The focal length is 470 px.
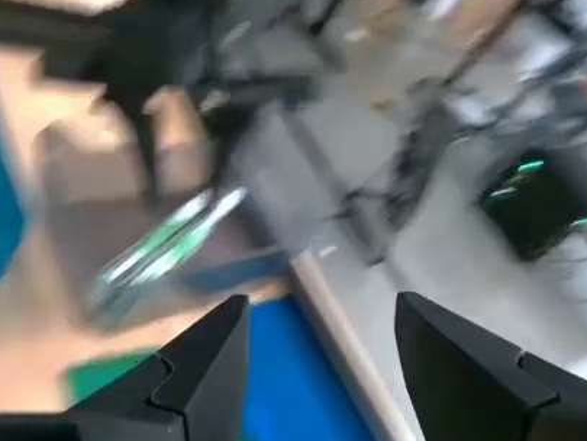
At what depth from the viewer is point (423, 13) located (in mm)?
4717

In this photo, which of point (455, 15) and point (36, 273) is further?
point (455, 15)

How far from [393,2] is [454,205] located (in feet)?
8.438

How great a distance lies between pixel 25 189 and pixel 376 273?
168.9 cm

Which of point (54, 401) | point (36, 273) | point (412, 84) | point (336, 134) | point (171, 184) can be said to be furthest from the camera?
point (412, 84)

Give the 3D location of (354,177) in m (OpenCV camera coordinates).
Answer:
(0.304, -0.214, 2.353)

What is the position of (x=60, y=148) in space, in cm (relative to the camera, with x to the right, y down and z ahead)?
(-16.9, -5.2, 33.4)

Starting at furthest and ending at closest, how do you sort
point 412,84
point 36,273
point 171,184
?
point 412,84 > point 171,184 > point 36,273

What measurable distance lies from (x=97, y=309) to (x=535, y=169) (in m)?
2.691

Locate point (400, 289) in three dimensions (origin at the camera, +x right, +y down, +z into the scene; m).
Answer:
(0.450, 0.289, 1.968)

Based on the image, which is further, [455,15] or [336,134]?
[455,15]

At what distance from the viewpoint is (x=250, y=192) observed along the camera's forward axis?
1.508ft

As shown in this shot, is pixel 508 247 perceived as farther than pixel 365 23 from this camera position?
No

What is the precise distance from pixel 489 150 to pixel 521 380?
12.517ft

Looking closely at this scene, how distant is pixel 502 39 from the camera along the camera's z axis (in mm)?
3781

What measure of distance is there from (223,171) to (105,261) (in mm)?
127

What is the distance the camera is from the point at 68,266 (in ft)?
1.146

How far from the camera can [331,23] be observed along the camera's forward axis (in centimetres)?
365.8

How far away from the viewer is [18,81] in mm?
449

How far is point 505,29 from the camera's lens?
3.429 metres

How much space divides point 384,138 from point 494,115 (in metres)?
1.269

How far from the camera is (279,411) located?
352 millimetres

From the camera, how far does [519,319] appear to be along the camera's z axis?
7.461ft
